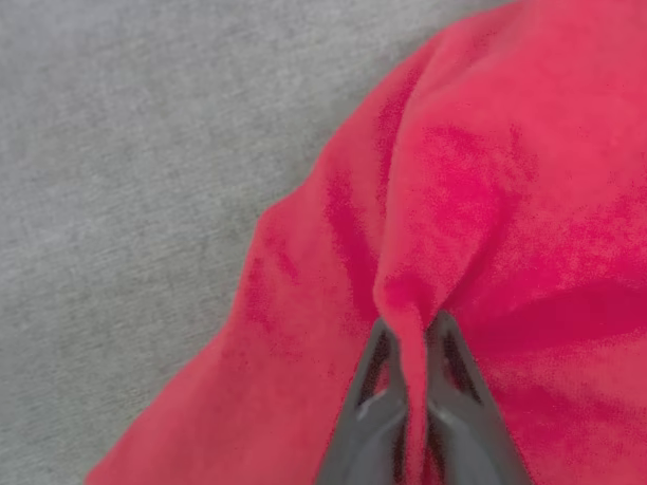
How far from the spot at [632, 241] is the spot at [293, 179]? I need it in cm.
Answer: Around 9.7cm
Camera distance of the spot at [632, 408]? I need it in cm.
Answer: Around 12.1cm
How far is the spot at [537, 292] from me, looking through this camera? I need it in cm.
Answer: Around 12.8cm
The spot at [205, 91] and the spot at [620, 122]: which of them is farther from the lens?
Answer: The spot at [205, 91]
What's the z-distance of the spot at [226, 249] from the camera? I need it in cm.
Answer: Around 16.0cm
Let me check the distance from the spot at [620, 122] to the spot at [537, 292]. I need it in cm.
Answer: Around 4.9cm
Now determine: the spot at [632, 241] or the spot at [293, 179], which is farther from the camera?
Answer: The spot at [293, 179]
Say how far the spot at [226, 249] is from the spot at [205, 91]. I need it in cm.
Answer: Around 4.8cm
